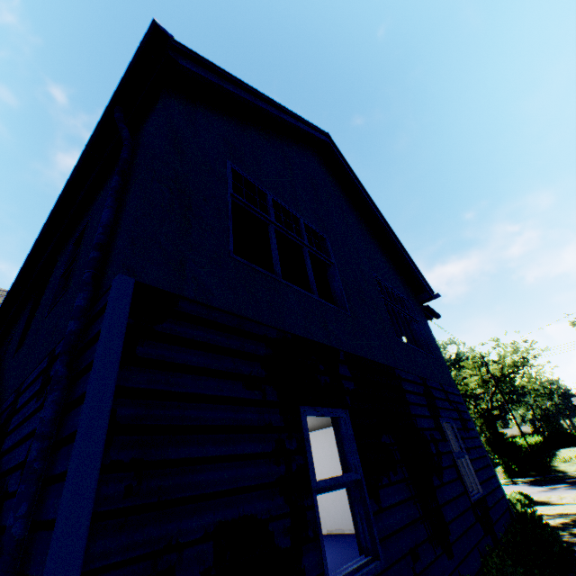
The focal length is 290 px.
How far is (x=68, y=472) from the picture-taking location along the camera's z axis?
1680 mm

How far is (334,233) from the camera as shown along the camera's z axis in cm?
717

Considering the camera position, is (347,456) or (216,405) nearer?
(216,405)

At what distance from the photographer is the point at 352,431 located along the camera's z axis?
3811 millimetres

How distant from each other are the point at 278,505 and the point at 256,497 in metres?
0.26

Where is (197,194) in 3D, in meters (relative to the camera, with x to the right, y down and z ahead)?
(-1.16, -1.20, 3.71)

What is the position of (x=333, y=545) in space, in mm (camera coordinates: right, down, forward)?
(1366, 7750, 8656)

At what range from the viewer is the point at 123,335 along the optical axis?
218 cm

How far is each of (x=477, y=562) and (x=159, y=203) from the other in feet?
23.8

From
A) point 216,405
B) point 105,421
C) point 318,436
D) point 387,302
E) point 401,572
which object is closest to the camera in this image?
point 105,421

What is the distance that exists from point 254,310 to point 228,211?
153cm

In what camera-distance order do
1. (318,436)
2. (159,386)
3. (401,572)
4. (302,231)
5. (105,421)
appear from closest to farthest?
(105,421), (159,386), (401,572), (302,231), (318,436)

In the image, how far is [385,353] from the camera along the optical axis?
237 inches

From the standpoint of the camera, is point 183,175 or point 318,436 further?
point 318,436

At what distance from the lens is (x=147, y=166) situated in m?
3.26

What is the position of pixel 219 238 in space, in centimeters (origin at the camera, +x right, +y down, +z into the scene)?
(-87, -63, 363)

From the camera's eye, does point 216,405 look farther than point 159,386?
Yes

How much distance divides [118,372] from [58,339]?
5.99 feet

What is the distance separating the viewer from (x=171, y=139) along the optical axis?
3.84 m

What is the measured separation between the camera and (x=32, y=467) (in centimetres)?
191

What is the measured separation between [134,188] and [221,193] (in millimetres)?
1252

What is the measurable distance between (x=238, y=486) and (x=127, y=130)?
15.2 feet

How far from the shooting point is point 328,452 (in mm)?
11203
